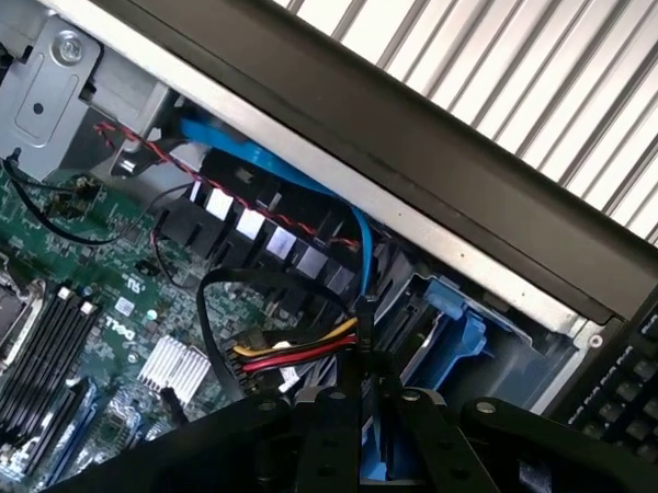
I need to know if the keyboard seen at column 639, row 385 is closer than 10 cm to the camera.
nope
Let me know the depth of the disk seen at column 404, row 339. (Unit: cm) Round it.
19 cm
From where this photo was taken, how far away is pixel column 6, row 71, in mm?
244 mm
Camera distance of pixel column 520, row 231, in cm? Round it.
16 cm
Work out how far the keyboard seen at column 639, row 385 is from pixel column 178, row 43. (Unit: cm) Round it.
36 cm
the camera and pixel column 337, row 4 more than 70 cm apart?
nope
